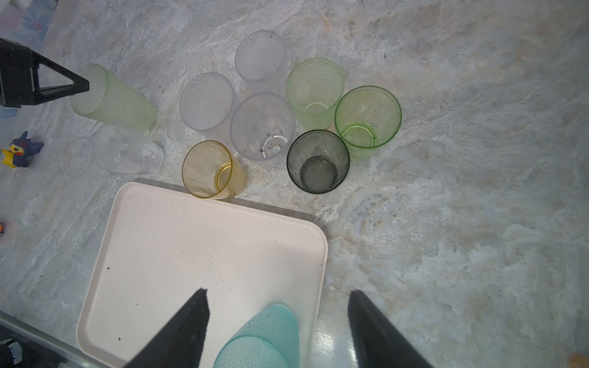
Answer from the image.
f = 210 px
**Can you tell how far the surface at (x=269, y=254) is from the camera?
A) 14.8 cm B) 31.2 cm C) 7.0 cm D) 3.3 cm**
B

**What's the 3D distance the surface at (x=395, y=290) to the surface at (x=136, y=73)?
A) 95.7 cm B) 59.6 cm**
B

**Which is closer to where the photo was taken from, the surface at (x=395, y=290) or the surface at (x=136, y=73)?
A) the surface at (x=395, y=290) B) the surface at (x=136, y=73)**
A

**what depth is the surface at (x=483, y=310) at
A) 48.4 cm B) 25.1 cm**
B

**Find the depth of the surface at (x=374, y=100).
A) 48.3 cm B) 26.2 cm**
B

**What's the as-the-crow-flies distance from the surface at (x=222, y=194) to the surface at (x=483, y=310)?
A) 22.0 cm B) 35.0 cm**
B

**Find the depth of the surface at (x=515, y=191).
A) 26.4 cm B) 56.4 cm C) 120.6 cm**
A

